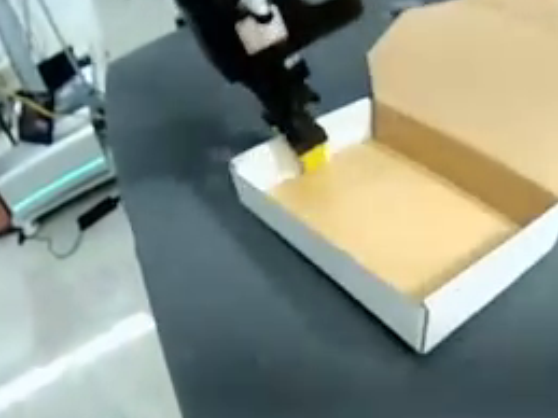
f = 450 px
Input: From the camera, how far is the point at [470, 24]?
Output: 33.5 cm or so.
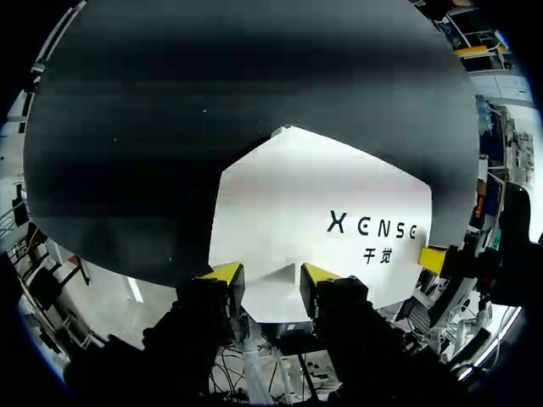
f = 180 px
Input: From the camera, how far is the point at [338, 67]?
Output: 14.4 cm or so.
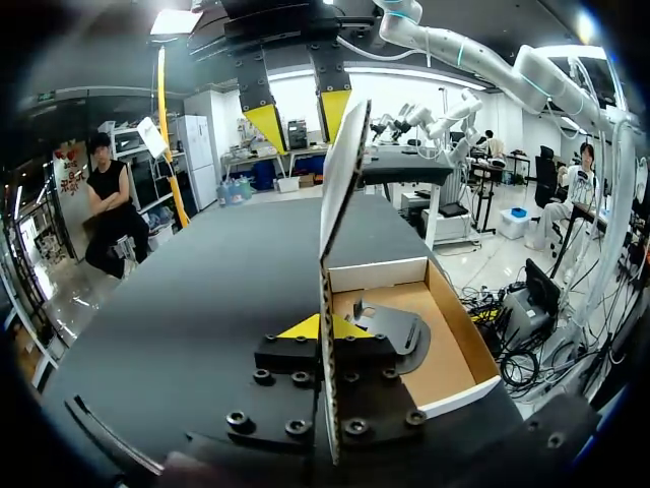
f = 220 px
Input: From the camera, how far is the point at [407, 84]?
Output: 376.4 cm or so.
